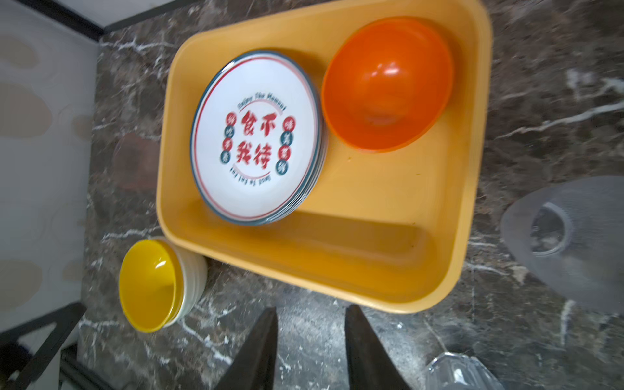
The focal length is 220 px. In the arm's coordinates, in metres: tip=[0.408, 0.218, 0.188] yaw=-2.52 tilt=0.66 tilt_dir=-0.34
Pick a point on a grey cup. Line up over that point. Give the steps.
Grey cup: at (567, 236)
Going straight down, the gripper lands at: (370, 248)
Error right in the image ≈ 0.130 m
Error up in the image ≈ 0.026 m
Image right, in the arm's axes = (cos(yaw), sin(yaw)) = (cos(-2.52), sin(-2.52)) = (-0.813, -0.582)
Image up, in the arm's axes = (-sin(yaw), cos(yaw)) = (0.582, -0.813)
Move = error right · image right + error up · image up = 0.130 · (-0.813, -0.582) + 0.026 · (0.582, -0.813) = (-0.091, -0.097) m
New position = tip + move = (0.408, 0.218) + (-0.091, -0.097) = (0.317, 0.121) m
Distance to move = √((-0.091)² + (-0.097)²) = 0.133 m
Lined up before the move (within 0.02 m)? 0.133 ≥ 0.02, so no
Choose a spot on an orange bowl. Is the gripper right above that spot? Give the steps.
Orange bowl: at (388, 84)
Going straight down, the gripper lands at: (370, 248)
Error right in the image ≈ 0.027 m
Error up in the image ≈ 0.156 m
Image right, in the arm's axes = (cos(yaw), sin(yaw)) = (cos(-2.52), sin(-2.52)) = (-0.813, -0.582)
Image up, in the arm's axes = (-sin(yaw), cos(yaw)) = (0.582, -0.813)
Move = error right · image right + error up · image up = 0.027 · (-0.813, -0.582) + 0.156 · (0.582, -0.813) = (0.069, -0.143) m
New position = tip + move = (0.408, 0.218) + (0.069, -0.143) = (0.477, 0.075) m
Distance to move = √(0.069² + (-0.143)²) = 0.159 m
Lined up (within 0.02 m)? 0.159 ≥ 0.02, so no
